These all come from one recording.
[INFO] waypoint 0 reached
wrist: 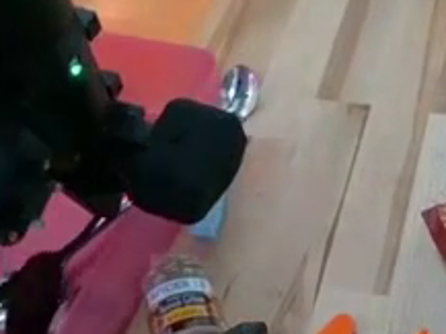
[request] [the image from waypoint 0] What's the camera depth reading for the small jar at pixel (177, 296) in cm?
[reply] 38 cm
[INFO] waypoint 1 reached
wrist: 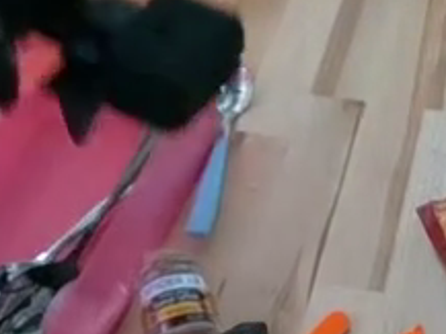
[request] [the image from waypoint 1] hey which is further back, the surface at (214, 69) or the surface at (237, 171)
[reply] the surface at (237, 171)
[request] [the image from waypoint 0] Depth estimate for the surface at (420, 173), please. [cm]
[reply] 44 cm
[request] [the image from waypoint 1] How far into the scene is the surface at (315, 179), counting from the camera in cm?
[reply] 46 cm
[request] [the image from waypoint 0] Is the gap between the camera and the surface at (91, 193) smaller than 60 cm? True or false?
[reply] true
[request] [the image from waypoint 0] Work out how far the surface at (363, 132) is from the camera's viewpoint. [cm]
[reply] 48 cm
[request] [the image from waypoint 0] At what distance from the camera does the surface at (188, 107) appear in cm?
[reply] 37 cm
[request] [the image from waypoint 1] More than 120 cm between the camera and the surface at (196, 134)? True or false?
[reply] false
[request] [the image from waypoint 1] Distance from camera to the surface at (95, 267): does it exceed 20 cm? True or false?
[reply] true
